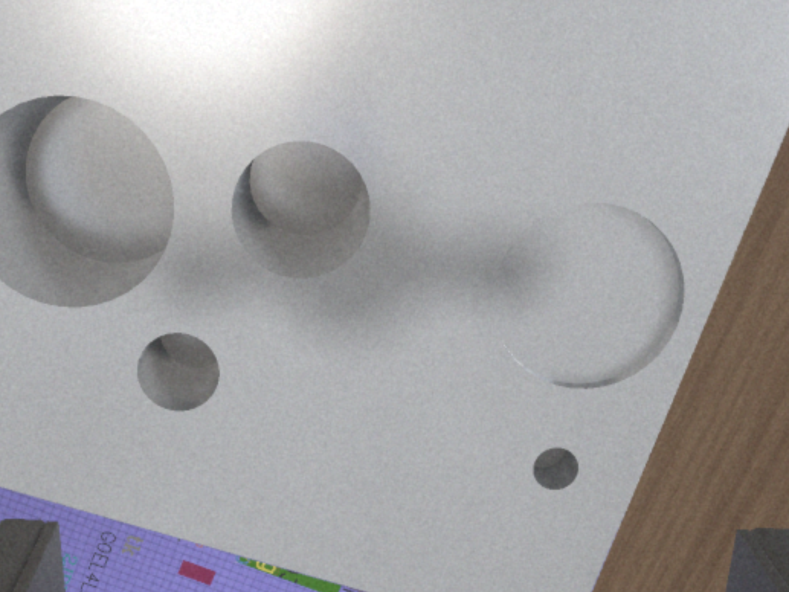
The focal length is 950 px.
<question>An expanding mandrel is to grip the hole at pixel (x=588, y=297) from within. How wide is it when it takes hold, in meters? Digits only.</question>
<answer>0.043</answer>
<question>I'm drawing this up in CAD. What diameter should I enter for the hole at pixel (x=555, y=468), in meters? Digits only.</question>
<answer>0.011</answer>
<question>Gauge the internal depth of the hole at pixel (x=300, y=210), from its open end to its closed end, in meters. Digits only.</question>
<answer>0.052</answer>
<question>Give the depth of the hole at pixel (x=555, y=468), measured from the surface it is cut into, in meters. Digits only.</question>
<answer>0.013</answer>
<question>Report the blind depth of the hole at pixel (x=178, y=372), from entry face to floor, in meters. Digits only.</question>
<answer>0.031</answer>
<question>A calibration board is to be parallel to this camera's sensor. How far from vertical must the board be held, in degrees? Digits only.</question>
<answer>75</answer>
